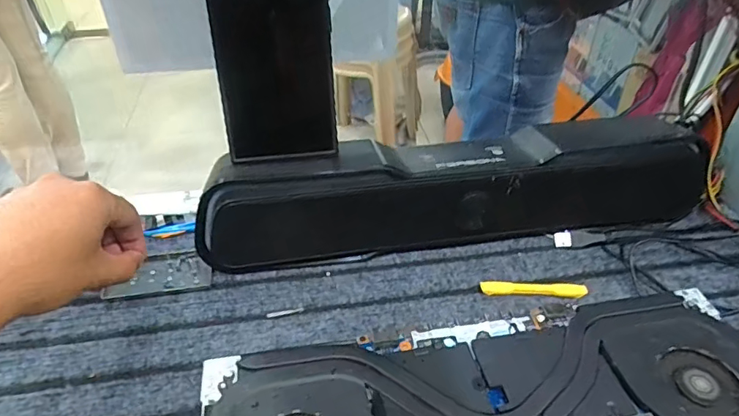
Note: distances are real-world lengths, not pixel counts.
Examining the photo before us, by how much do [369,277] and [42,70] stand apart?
1548mm

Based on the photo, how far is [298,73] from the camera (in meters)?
0.368

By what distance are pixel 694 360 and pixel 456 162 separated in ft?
0.678

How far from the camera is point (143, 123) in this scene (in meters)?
2.065

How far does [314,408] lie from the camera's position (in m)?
0.294

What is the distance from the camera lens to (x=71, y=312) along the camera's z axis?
1.222ft

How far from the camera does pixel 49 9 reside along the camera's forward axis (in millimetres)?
1439

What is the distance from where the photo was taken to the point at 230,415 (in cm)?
29.0

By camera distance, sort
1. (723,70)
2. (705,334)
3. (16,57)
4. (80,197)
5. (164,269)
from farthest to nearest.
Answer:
(16,57)
(723,70)
(164,269)
(705,334)
(80,197)

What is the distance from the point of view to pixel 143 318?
0.370 meters

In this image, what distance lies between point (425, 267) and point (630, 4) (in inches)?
49.62

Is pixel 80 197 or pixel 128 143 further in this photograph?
pixel 128 143

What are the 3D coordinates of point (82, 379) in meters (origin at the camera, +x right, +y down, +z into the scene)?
(-0.190, 0.114, 0.332)

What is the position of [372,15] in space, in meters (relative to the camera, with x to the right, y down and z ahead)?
(0.002, -0.150, 0.392)

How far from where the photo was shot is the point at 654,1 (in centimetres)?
124.7

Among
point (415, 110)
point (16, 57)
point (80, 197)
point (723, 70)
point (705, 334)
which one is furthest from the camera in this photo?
point (415, 110)

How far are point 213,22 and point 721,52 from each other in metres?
0.444

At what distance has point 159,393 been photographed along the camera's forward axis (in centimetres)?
32.5

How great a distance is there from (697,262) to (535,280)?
137 mm

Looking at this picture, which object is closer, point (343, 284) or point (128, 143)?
point (343, 284)

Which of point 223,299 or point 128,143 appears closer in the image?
point 223,299

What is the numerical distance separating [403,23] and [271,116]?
136.0 centimetres

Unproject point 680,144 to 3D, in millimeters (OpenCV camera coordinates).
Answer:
(261, -53, 420)
